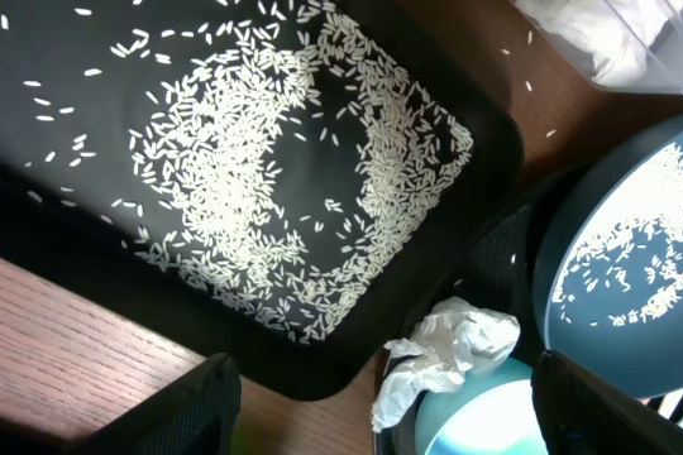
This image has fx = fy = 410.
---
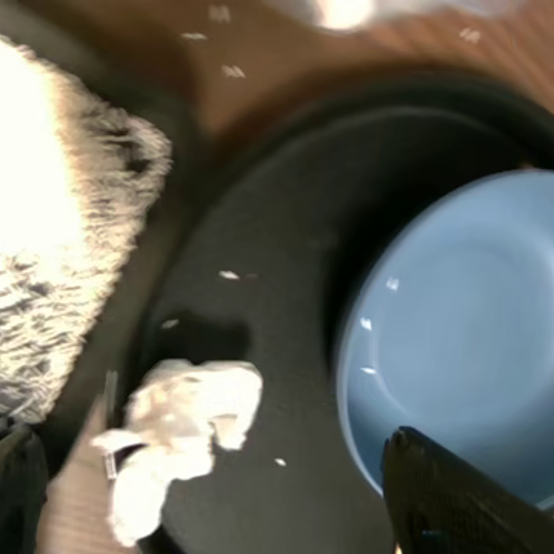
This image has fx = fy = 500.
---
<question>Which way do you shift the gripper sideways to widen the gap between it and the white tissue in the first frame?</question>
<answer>left</answer>
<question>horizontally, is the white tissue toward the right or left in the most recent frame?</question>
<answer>left</answer>
